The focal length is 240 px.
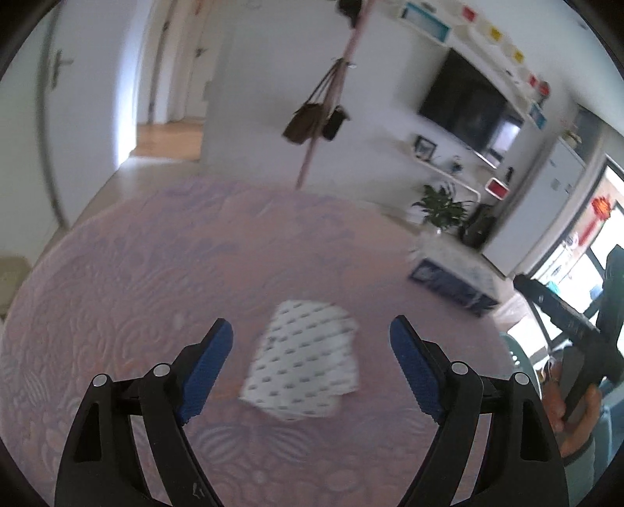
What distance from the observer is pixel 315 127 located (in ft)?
3.882

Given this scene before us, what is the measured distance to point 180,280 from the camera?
0.175 metres

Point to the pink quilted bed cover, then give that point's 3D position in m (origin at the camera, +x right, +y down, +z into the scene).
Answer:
[156,273], at (-0.130, 0.013, 0.170)

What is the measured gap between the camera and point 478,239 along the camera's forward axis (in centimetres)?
218.7

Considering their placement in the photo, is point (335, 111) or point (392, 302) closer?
point (392, 302)

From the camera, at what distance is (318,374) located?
0.474 ft

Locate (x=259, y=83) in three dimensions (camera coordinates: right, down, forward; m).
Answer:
(-0.317, -1.059, 1.145)

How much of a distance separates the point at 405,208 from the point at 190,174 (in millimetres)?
1790

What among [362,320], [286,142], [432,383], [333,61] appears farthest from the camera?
[286,142]

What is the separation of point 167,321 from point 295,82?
1.505 meters

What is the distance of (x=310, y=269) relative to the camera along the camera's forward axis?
22.5 centimetres

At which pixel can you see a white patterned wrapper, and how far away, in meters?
[304, 358], 0.147 meters

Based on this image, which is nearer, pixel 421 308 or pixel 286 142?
pixel 421 308

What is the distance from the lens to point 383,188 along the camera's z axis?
180.6 cm

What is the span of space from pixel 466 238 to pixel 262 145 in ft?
7.145

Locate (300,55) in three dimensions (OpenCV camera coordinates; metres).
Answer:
(-0.067, -1.193, 1.040)

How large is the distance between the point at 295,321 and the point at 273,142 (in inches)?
60.44

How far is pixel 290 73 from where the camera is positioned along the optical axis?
1119mm

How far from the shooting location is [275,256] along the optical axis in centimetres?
22.4
